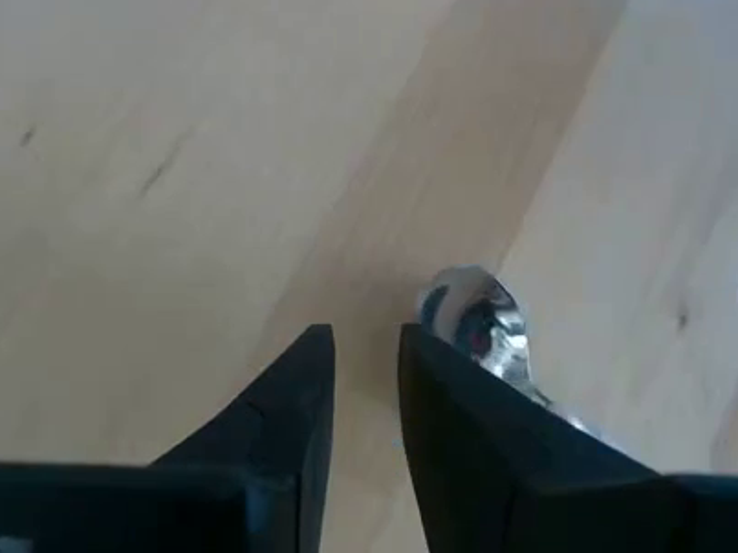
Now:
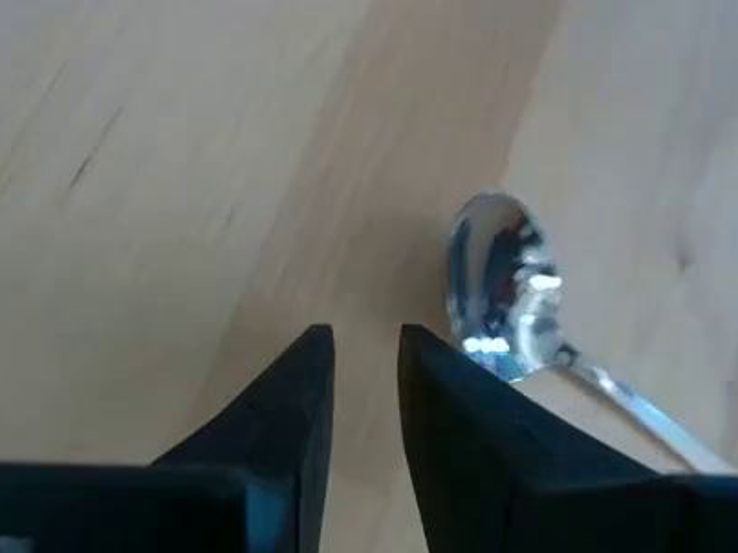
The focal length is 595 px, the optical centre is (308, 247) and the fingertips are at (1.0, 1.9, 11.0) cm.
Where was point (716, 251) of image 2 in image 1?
[711, 320]
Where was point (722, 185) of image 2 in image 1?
[721, 261]
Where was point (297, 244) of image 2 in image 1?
[321, 279]
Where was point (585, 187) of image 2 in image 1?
[585, 253]
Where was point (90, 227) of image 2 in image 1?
[152, 236]
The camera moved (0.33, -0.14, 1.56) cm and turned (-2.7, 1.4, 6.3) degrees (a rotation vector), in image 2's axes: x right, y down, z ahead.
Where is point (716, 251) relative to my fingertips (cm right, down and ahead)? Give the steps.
Match in image 1: (711, 320)
Lens distortion: small
Corrected for the turn = (711, 320) rotated by (2.7, -1.4, -6.3) degrees = (693, 248)
Shift in x = 693 - 716 = -23 px
Pixels from centre = 693 - 308 = 385 px
Depth = (focal length * move right - pixels from centre * move ahead) / shift = (595 * 0.33 - 385 * 1.56) / (-23) = (196.35 - 600.6) / (-23) = -404.25 / (-23) = 17.6 cm
Right of the camera = (x - centre x) * depth / focal length = (716 - 308) * 17.6 / 595 = 12.1 cm
Down from the camera = (y - centre y) * depth / focal length = (251 - 247) * 17.6 / 595 = 0.1 cm
From the fingertips = (right, down, depth) - fingertips = (12.1, 0.1, 17.6) - (1.0, 1.9, 11.0) = (11.1, -1.8, 6.6) cm
Between the fingers? no
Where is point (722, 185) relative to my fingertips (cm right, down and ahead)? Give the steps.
Match in image 1: (721, 261)
Lens distortion: small
Corrected for the turn = (721, 261) rotated by (2.7, -1.4, -6.3) degrees = (698, 189)
Shift in x = 698 - 722 = -24 px
Pixels from centre = 698 - 308 = 390 px
Depth = (focal length * move right - pixels from centre * move ahead) / shift = (595 * 0.33 - 390 * 1.56) / (-24) = (196.35 - 608.4) / (-24) = -412.05 / (-24) = 17.2 cm
Right of the camera = (x - centre x) * depth / focal length = (722 - 308) * 17.2 / 595 = 12.0 cm
Down from the camera = (y - centre y) * depth / focal length = (185 - 247) * 17.2 / 595 = -1.8 cm
From the fingertips = (right, down, depth) - fingertips = (12.0, -1.8, 17.2) - (1.0, 1.9, 11.0) = (11.0, -3.7, 6.2) cm
Between the fingers? no
